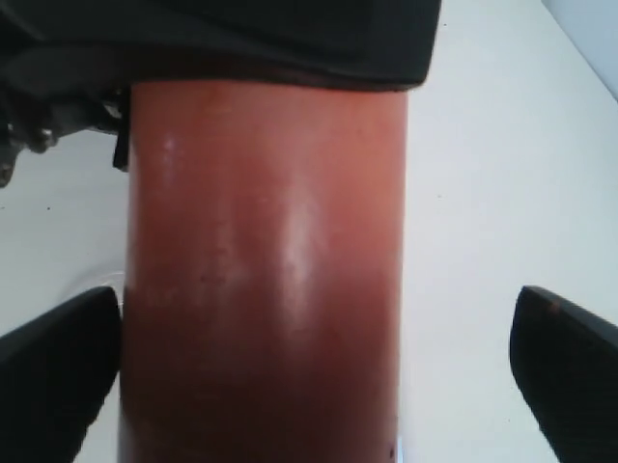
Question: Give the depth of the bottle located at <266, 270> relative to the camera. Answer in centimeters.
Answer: Depth: 8.2 centimeters.

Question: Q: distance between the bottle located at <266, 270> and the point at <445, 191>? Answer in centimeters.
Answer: Roughly 29.0 centimeters in a straight line.

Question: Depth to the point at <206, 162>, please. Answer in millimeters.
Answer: Approximately 82 millimeters.

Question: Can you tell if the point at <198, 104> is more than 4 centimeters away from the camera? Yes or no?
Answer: Yes

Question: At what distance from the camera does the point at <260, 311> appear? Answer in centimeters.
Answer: 8.2 centimeters, roughly.

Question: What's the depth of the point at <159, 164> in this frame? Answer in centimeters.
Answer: Its depth is about 8.5 centimeters.

